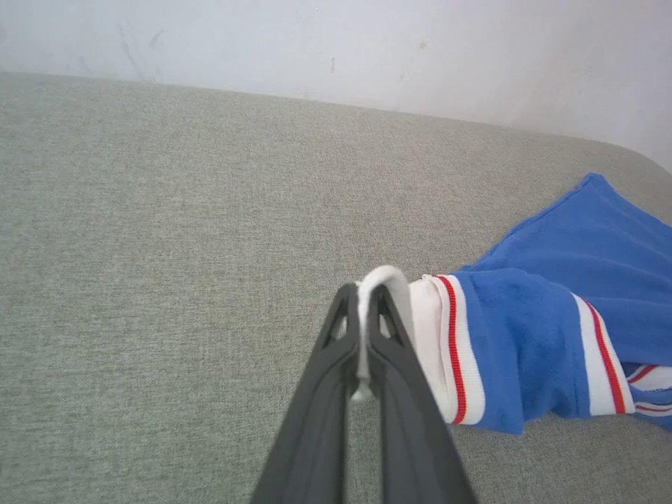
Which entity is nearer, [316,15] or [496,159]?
[496,159]

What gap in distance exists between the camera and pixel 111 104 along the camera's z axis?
31.8 cm

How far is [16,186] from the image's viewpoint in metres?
0.232

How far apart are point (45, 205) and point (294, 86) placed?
1.239 ft

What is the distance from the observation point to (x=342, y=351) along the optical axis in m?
0.077

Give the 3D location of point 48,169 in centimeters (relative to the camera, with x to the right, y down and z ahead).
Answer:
(-19.0, -5.4, 24.6)

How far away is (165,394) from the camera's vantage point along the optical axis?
0.543ft

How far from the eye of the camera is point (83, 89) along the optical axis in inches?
13.06

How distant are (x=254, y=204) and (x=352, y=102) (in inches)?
14.21

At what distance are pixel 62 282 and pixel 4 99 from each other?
0.221 metres

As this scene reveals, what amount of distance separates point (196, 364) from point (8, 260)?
12.0 cm

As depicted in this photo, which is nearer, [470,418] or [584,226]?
[470,418]

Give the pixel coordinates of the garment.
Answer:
[631,294]

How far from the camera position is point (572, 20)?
1.541 feet

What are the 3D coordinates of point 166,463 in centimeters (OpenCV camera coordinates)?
(-7.3, 9.1, 15.1)

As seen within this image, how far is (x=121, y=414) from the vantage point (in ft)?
0.521

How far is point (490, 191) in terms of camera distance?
0.312 m

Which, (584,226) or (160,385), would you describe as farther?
(584,226)
